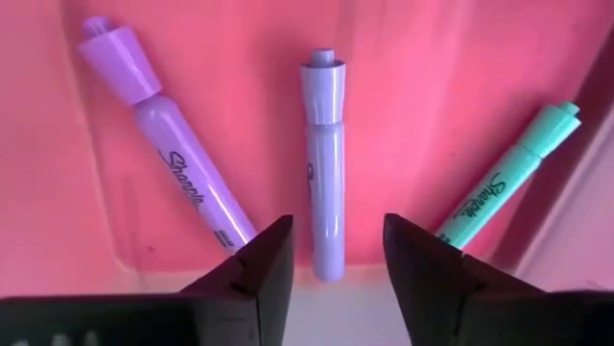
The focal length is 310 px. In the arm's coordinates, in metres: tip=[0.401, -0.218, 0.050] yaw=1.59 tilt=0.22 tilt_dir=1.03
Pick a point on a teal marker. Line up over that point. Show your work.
Teal marker: at (554, 123)
Where the gripper would land: (320, 174)
Gap right in the picture ~ 0.116 m
Gap up in the picture ~ 0.019 m
Picture right, in the arm's axes = (cos(yaw), sin(yaw)) = (cos(1.59), sin(1.59)) = (-0.019, 1.000)
Picture up, in the arm's axes = (-sin(yaw), cos(yaw)) = (-1.000, -0.019)
Move = gap right * picture right + gap up * picture up = 0.116 * (-0.019, 1.000) + 0.019 * (-1.000, -0.019) = (-0.021, 0.116) m
Target = tip + move = (0.401, -0.218) + (-0.021, 0.116) = (0.380, -0.102) m
Distance to move = sqrt((-0.021)**2 + 0.116**2) = 0.118 m
Lined up before moving (within 0.02 m)? 0.118 >= 0.02, so no
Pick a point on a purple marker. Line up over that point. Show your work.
Purple marker: at (322, 71)
Where the gripper would land: (320, 174)
Gap right in the picture ~ 0.000 m
Gap up in the picture ~ 0.046 m
Picture right, in the arm's axes = (cos(yaw), sin(yaw)) = (cos(1.59), sin(1.59)) = (-0.019, 1.000)
Picture up, in the arm's axes = (-sin(yaw), cos(yaw)) = (-1.000, -0.019)
Move = gap right * picture right + gap up * picture up = 0.000 * (-0.019, 1.000) + 0.046 * (-1.000, -0.019) = (-0.046, -0.001) m
Target = tip + move = (0.401, -0.218) + (-0.046, -0.001) = (0.355, -0.219) m
Distance to move = sqrt((-0.046)**2 + (-0.001)**2) = 0.046 m
Lined up before moving (within 0.02 m)? 0.046 >= 0.02, so no
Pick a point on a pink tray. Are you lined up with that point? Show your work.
Pink tray: at (459, 63)
Where the gripper would land: (320, 174)
Gap right in the picture ~ 0.068 m
Gap up in the picture ~ 0.046 m
Picture right, in the arm's axes = (cos(yaw), sin(yaw)) = (cos(1.59), sin(1.59)) = (-0.019, 1.000)
Picture up, in the arm's axes = (-sin(yaw), cos(yaw)) = (-1.000, -0.019)
Move = gap right * picture right + gap up * picture up = 0.068 * (-0.019, 1.000) + 0.046 * (-1.000, -0.019) = (-0.047, 0.067) m
Target = tip + move = (0.401, -0.218) + (-0.047, 0.067) = (0.354, -0.151) m
Distance to move = sqrt((-0.047)**2 + 0.067**2) = 0.082 m
Lined up (within 0.02 m)? 0.082 >= 0.02, so no
